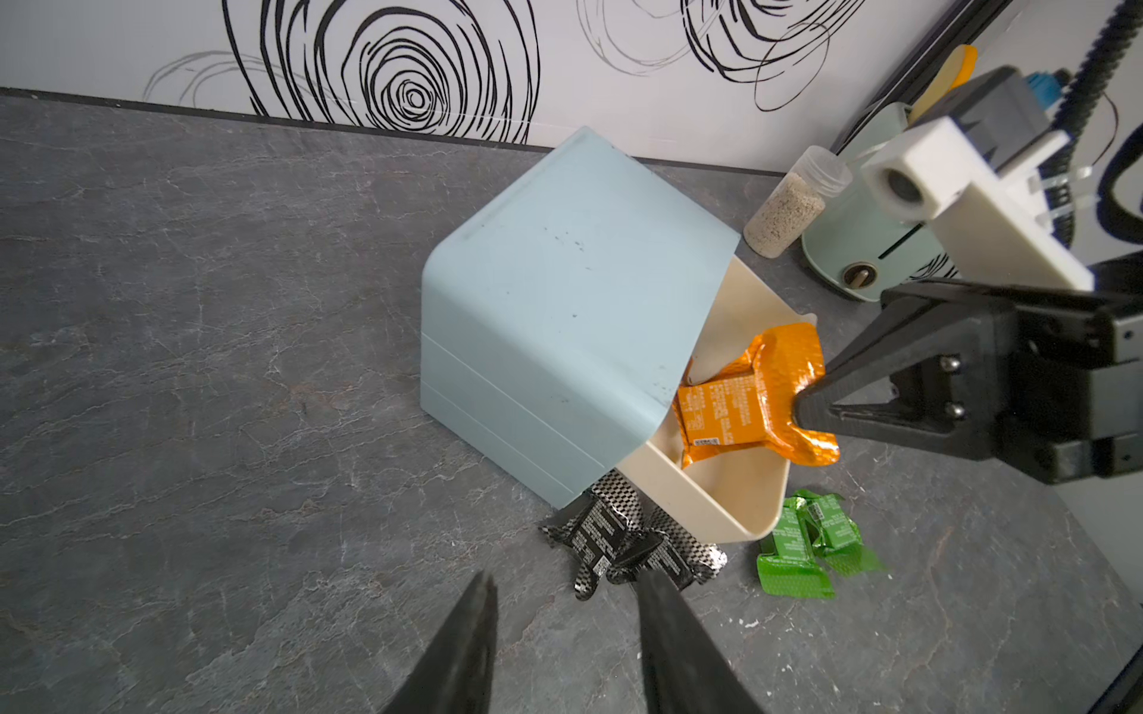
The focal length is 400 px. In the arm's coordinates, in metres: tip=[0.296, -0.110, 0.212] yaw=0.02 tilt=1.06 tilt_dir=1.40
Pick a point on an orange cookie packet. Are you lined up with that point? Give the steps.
Orange cookie packet: at (742, 402)
Going straight down, the gripper lands at: (467, 615)
Error right in the image: about 0.112 m
Error up in the image: about 0.086 m
Image right, in the arm's axes = (cos(yaw), sin(yaw)) = (cos(0.02), sin(0.02)) = (1.000, 0.020)
Image up, in the arm's axes = (-sin(yaw), cos(yaw)) = (-0.020, 1.000)
Move = error right * image right + error up * image up = 0.112 * (1.000, 0.020) + 0.086 * (-0.020, 1.000) = (0.110, 0.088) m
Target = tip + move = (0.296, -0.110) + (0.110, 0.088) = (0.406, -0.022) m
Length of the move = sqrt(0.110^2 + 0.088^2) = 0.141 m
Lined up (within 0.02 m)? 0.141 >= 0.02, so no
